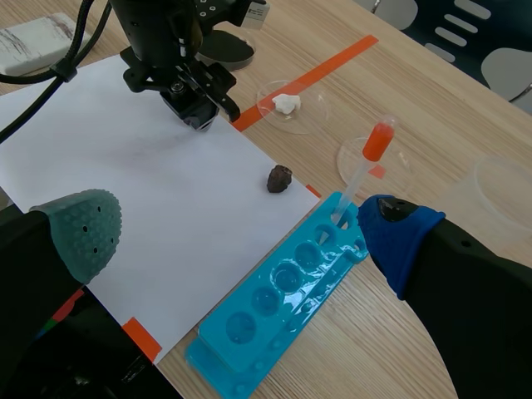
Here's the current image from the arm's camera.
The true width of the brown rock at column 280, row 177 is 2.3cm.
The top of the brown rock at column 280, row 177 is 2.1cm above the table.
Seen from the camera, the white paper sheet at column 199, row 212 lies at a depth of 30.7cm.
